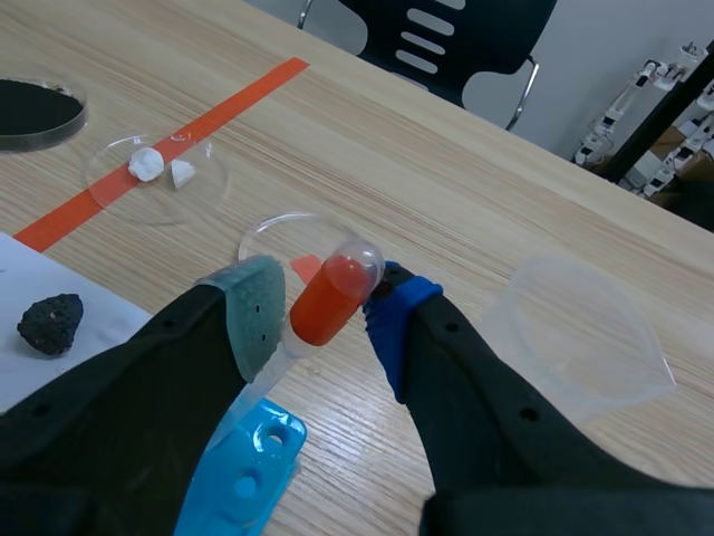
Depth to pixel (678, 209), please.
68.3 inches

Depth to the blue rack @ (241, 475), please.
5.5 inches

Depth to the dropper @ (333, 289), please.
3.8 inches

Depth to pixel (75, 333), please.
8.7 inches

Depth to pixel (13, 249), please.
9.4 inches

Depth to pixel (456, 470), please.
3.1 inches

